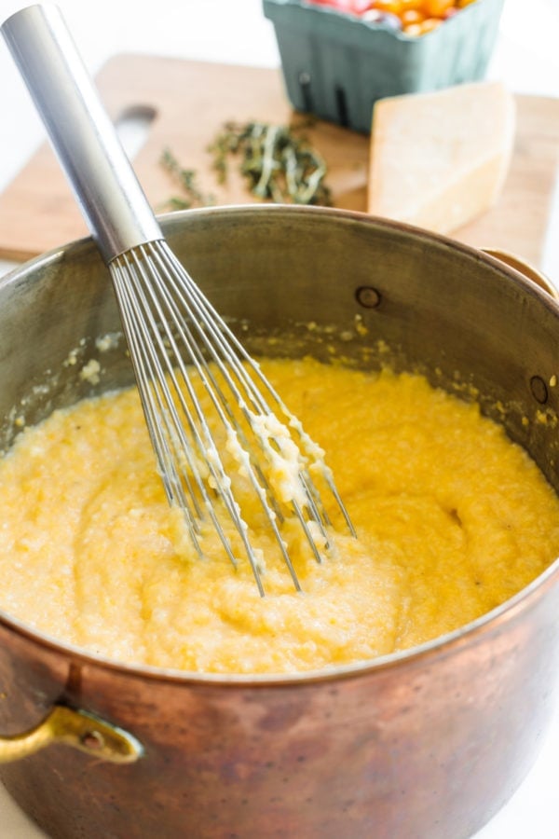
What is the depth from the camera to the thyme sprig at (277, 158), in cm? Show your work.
Edges: (210, 157), (325, 167)
Actual size across the view: about 6.6 cm
Size in the image = sqrt((325 - 210)^2 + (167 - 157)^2) = 115 px
Focal length: about 1590 px
Distance from the camera = focal length * actual size / size in the image = 1590 * 6.6 / 115 = 91.3 cm
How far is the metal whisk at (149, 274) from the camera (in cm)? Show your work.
Edges: (4, 22), (319, 560)
Actual size across the view: about 24.9 cm
Size in the image = sqrt((319 - 4)^2 + (560 - 22)^2) = 623 px
Distance from the camera = focal length * actual size / size in the image = 1590 * 24.9 / 623 = 63.5 cm
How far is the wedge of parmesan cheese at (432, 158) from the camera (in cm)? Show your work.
Edges: (442, 90), (443, 235)
Actual size across the view: about 7.9 cm
Size in the image = sqrt((443 - 442)^2 + (235 - 90)^2) = 145 px
Distance from the camera = focal length * actual size / size in the image = 1590 * 7.9 / 145 = 86.6 cm
